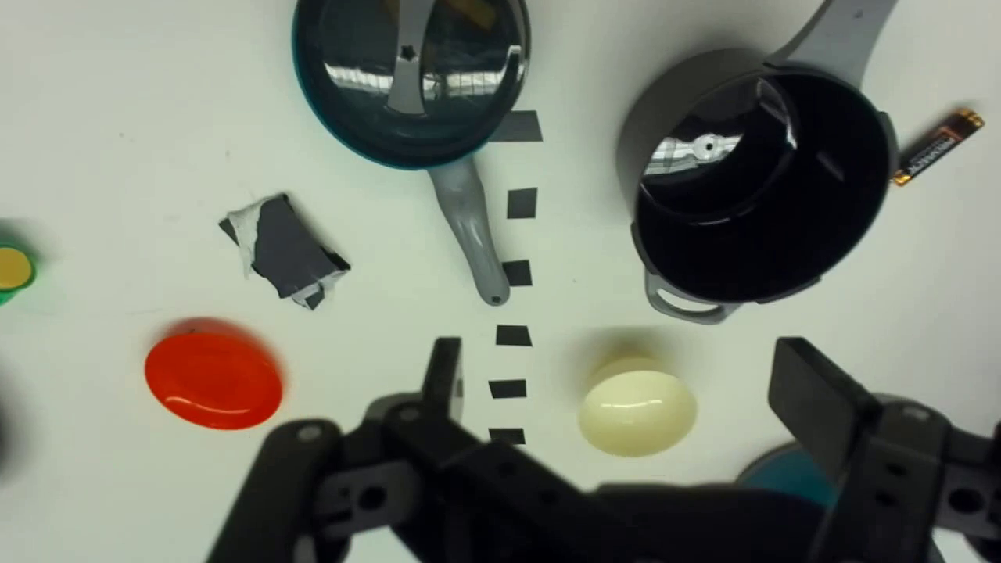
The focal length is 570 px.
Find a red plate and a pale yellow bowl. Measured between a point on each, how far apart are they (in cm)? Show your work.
Red plate: pixel (213, 378), depth ≈ 42.4 cm
Pale yellow bowl: pixel (637, 415), depth ≈ 42.9 cm
Offset in the image plane ≈ 31.6 cm
Depth offset = 42.9 − 42.4 = 0.5 cm
Total distance = √(offset in the image plane² + depth offset²) = √(31.6² + 0.5²) = 31.6 cm
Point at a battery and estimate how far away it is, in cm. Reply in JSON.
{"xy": [938, 147], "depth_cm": 31.7}
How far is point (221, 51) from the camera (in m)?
0.31
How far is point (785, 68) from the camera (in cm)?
23.4
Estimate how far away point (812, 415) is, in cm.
13.8
